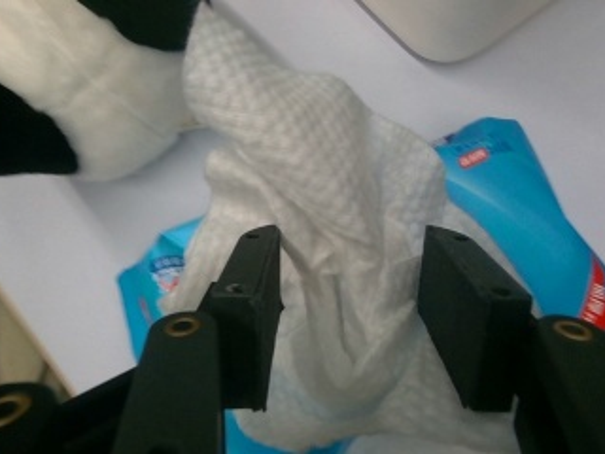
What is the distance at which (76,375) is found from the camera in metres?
0.24

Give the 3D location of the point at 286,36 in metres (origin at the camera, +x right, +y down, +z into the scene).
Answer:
(-0.011, -0.130, 0.281)

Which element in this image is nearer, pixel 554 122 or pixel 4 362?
pixel 554 122

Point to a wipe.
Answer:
(328, 190)

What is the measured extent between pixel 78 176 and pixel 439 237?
0.695 ft

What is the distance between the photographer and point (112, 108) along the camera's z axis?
202mm

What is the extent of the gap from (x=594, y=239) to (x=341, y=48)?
19.6 cm

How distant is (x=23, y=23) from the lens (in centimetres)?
17.6

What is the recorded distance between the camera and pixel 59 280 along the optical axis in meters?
0.25

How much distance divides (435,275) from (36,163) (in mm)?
200

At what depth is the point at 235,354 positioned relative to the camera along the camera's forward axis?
74mm

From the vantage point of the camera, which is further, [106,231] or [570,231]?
[106,231]

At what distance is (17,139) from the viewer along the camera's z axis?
0.19m

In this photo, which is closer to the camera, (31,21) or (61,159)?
(31,21)

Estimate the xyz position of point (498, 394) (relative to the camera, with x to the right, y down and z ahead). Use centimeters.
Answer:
(3.4, 2.9, 7.1)

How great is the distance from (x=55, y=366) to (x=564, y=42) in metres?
0.38

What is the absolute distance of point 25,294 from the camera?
0.25m

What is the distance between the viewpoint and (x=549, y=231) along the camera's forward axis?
164 mm
